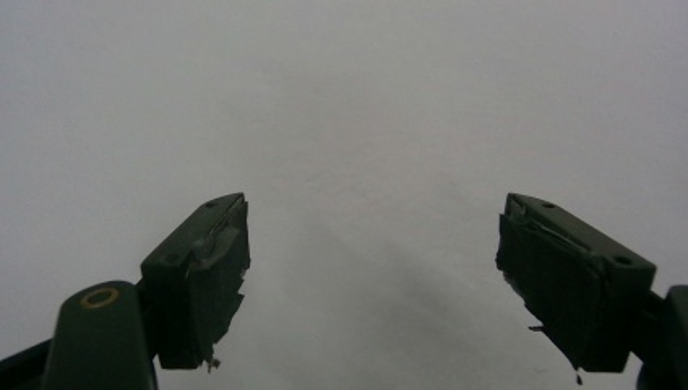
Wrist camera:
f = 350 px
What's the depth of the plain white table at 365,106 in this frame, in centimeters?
It's about 16.8 centimeters away.
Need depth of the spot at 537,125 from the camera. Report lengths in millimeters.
178 millimeters or so.
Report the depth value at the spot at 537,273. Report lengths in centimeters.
Roughly 8.0 centimeters.
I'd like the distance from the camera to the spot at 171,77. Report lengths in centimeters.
15.8 centimeters.
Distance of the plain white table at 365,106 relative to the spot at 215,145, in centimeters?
Roughly 7.1 centimeters.
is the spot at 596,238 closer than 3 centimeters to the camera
No.
